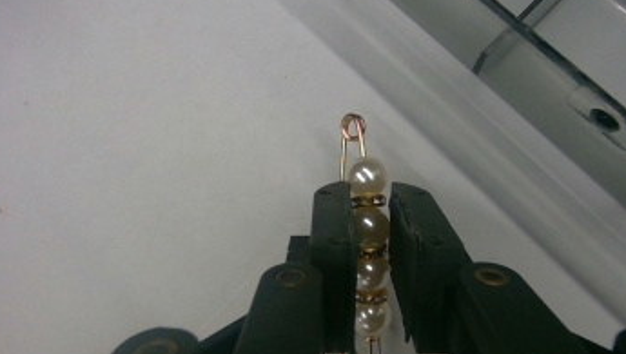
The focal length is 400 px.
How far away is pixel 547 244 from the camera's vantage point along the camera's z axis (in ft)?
0.374

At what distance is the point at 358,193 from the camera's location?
0.100m

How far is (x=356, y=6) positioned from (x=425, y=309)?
4.07 inches

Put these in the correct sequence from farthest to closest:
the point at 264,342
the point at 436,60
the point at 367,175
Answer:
the point at 436,60 > the point at 367,175 > the point at 264,342

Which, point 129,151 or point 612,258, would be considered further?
point 129,151

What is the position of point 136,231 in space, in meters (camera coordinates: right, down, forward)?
(-0.063, 0.020, 0.144)

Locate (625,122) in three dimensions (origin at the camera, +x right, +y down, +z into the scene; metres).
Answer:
(0.062, -0.011, 0.075)

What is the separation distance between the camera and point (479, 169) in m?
0.121

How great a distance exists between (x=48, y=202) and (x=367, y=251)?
127 mm

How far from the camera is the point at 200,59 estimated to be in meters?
0.146

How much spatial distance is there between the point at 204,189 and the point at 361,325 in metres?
0.074

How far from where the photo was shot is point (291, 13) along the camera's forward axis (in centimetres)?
14.0

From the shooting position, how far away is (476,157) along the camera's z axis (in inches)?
4.77

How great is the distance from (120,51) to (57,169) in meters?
0.051

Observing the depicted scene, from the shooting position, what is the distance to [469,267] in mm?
70

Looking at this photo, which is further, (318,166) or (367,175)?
(318,166)

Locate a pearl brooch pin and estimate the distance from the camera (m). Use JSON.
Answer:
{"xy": [367, 236], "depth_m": 0.096}

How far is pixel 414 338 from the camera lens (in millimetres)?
78
